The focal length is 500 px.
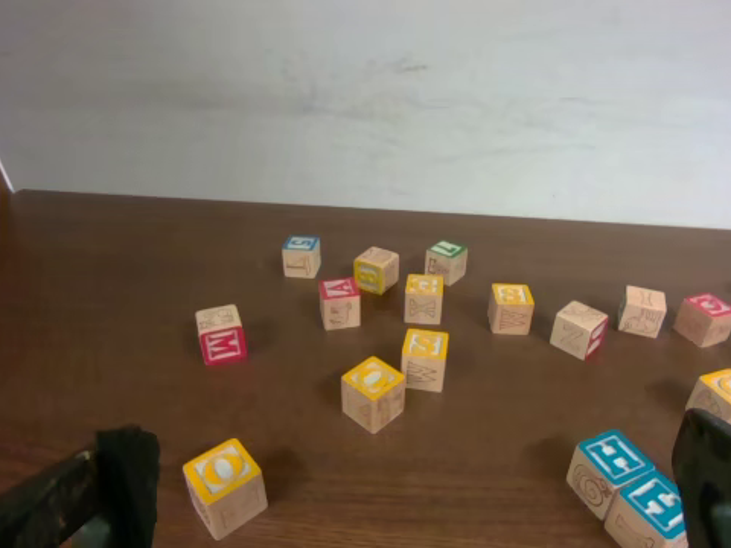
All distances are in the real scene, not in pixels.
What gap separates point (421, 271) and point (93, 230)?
1.239 ft

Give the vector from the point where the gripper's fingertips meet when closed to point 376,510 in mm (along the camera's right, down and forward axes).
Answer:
(0, 96, 174)

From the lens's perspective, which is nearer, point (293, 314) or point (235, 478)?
point (235, 478)

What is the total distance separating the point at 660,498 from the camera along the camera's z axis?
0.778 feet

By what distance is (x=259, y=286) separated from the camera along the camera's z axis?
474 millimetres

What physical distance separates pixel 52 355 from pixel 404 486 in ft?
0.94

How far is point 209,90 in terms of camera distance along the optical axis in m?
0.59

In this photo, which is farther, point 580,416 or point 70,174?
point 70,174

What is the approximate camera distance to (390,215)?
614 mm

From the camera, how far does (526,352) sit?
384 mm

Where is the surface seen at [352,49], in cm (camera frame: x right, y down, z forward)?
(-1.3, -24.6, 54.2)

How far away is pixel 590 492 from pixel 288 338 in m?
0.24

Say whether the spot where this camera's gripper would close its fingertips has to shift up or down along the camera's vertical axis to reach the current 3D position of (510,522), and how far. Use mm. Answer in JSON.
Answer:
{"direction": "down", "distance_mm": 101}

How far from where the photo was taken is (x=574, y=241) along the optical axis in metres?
0.55

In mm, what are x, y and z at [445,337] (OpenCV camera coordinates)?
(57, 45, 349)

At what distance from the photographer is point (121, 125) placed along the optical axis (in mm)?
632

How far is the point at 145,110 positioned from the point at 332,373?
17.34 inches

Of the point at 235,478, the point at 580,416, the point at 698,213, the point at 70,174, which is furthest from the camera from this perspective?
the point at 70,174

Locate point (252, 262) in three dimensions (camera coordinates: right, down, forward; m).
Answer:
(-0.115, -0.012, 0.516)

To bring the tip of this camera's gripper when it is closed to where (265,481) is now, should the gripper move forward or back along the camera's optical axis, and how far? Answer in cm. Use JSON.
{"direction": "forward", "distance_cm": 19.3}

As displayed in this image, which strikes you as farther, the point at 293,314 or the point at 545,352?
the point at 293,314

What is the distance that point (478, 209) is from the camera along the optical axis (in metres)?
0.61

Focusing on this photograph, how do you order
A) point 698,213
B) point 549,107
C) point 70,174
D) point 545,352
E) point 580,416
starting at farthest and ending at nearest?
point 70,174 → point 698,213 → point 549,107 → point 545,352 → point 580,416

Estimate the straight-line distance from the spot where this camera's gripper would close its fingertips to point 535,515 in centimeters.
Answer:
21.5

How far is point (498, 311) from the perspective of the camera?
0.39 m

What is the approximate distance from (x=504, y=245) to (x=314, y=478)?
0.35 m

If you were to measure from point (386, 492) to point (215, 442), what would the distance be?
0.366 ft
